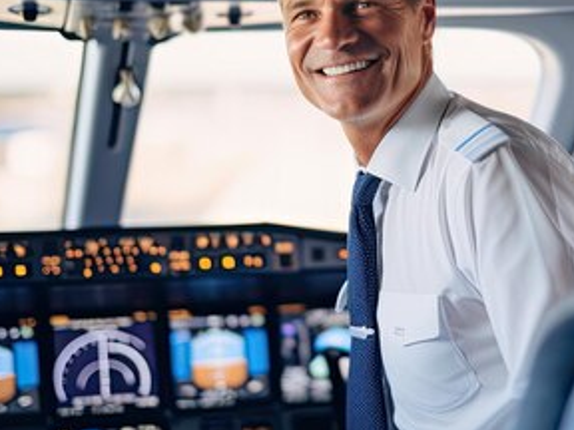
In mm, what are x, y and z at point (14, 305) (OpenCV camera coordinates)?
(-709, 237, 3142)

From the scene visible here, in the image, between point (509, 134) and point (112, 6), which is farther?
point (112, 6)

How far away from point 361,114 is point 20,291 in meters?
1.53

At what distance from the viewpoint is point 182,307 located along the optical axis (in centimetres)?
327

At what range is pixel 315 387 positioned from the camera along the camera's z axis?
3.33 m

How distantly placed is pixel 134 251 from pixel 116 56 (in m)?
0.79

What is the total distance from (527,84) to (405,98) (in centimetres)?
232

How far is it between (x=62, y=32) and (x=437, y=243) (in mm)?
2117

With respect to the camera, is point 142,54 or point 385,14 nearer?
point 385,14

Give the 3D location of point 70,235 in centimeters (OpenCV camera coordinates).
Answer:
(-56, 5, 309)

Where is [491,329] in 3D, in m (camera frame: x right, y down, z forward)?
(0.28, 0.16, 1.63)

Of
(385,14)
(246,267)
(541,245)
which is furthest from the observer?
(246,267)

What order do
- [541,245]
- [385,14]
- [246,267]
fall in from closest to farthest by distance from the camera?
[541,245] → [385,14] → [246,267]

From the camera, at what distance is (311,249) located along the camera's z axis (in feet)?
10.6

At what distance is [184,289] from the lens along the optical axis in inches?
124

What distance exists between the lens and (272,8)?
3.48 m

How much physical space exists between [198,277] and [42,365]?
0.48 meters

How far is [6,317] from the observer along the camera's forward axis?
316cm

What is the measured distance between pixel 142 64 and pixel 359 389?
207 centimetres

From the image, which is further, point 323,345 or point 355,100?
point 323,345

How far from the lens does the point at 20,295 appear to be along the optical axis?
3.08 metres

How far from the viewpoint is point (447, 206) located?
163 centimetres

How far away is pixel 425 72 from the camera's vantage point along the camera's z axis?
1849 mm
